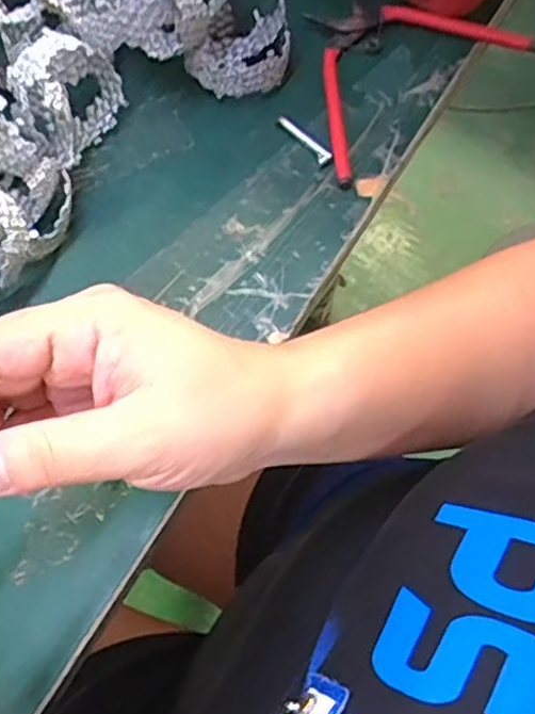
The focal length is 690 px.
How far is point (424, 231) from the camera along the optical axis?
1.23 meters

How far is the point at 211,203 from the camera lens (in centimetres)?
39.6

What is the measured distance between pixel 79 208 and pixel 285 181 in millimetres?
119

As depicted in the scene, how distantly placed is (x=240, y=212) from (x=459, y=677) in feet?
0.90

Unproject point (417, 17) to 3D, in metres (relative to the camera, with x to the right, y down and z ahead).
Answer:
(0.093, -0.210, 0.433)

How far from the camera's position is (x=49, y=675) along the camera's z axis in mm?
300

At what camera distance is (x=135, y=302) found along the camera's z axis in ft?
0.74

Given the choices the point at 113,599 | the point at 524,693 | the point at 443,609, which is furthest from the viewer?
the point at 113,599

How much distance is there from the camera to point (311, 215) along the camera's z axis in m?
0.39

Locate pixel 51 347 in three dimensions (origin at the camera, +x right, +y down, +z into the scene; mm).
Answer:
(-67, -3, 214)

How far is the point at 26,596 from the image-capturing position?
1.023 ft

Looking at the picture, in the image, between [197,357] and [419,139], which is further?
[419,139]

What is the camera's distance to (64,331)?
21.3 centimetres

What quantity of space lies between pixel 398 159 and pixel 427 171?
880 mm

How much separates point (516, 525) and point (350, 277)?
1025 millimetres

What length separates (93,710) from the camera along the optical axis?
18.71 inches

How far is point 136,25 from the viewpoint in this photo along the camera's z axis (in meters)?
0.37

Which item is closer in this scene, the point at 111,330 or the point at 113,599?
the point at 111,330

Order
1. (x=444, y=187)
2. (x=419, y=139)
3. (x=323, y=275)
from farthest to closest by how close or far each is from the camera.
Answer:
(x=444, y=187)
(x=419, y=139)
(x=323, y=275)

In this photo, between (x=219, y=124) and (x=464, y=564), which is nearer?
(x=464, y=564)

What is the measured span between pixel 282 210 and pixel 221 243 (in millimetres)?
41

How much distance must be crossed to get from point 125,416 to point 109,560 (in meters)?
0.14

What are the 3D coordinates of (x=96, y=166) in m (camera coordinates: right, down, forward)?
(-0.101, -0.113, 0.411)
